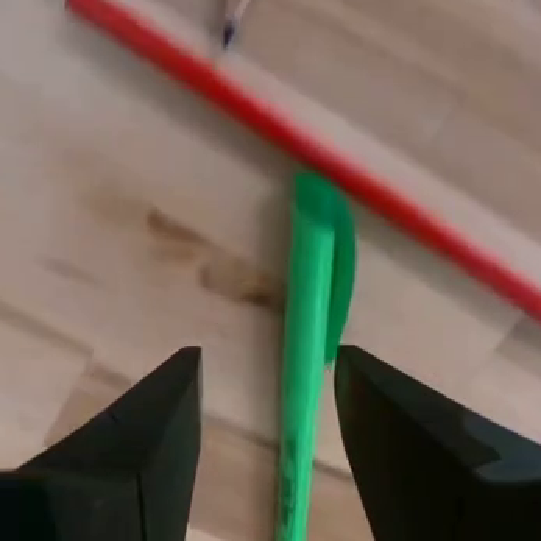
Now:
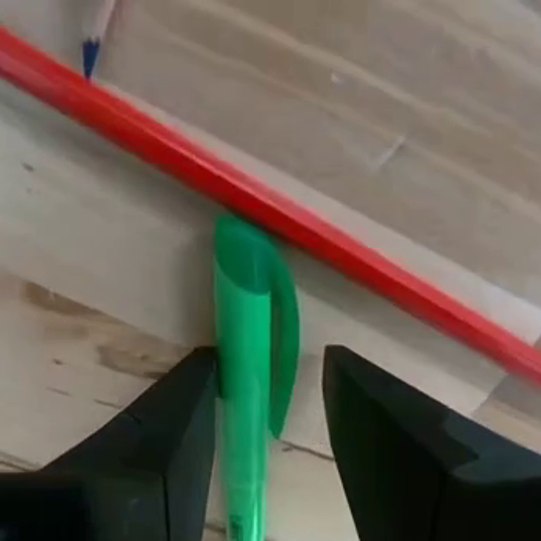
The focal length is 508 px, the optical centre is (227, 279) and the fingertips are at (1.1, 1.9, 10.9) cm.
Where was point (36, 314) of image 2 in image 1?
[153, 239]
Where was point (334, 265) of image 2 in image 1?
[389, 214]
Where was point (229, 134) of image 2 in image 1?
[320, 97]
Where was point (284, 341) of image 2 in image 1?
[341, 276]
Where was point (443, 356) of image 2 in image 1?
[469, 300]
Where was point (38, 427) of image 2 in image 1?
[139, 343]
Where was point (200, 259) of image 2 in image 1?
[283, 203]
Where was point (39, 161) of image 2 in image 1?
[165, 120]
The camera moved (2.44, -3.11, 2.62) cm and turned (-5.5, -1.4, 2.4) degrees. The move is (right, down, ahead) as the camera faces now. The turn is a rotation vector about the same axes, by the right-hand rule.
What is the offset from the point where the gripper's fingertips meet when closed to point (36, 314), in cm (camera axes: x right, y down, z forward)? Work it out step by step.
Same point in image 1: (153, 239)
Lens distortion: small
With the camera's turn undone = (153, 239) rotated by (5.5, 1.4, -2.4) degrees = (162, 193)
Parallax in x = 162 − 36 = 126 px
Pixels from centre = 162 − 227 = -65 px
Depth = (focal length × move right − pixels from centre × move ahead) ÷ parallax = (508 × 2.44 − (-65) × 2.62) ÷ 126 = (1239.52 − (-170.3)) ÷ 126 = 1409.82 ÷ 126 = 11.2 cm
Right of the camera = (x − centre x) × depth ÷ focal length = (36 − 227) × 11.2 ÷ 508 = -4.2 cm
Down from the camera = (y − centre y) × depth ÷ focal length = (314 − 279) × 11.2 ÷ 508 = 0.8 cm
Offset = (right, down, depth) − fingertips = (-4.2, 0.8, 11.2) − (1.1, 1.9, 10.9) = (-5.3, -1.1, 0.3) cm
Between the fingers? no
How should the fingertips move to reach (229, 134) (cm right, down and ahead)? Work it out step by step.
Same point in image 1: (320, 97)
Lens distortion: small
With the camera's turn undone = (320, 97) rotated by (5.5, 1.4, -2.4) degrees = (328, 35)
Parallax in x = 328 − 229 = 99 px
Pixels from centre = 328 − 227 = 101 px
Depth = (focal length × move right − pixels from centre × move ahead) ÷ parallax = (508 × 2.44 − 101 × 2.62) ÷ 99 = (1239.52 − 264.62) ÷ 99 = 974.9 ÷ 99 = 9.8 cm
Right of the camera = (x − centre x) × depth ÷ focal length = (229 − 227) × 9.8 ÷ 508 = 0.0 cm
Down from the camera = (y − centre y) × depth ÷ focal length = (134 − 279) × 9.8 ÷ 508 = -2.8 cm
Offset = (right, down, depth) − fingertips = (0.0, -2.8, 9.8) − (1.1, 1.9, 10.9) = (-1.1, -4.7, -1.1) cm
Between the fingers? no
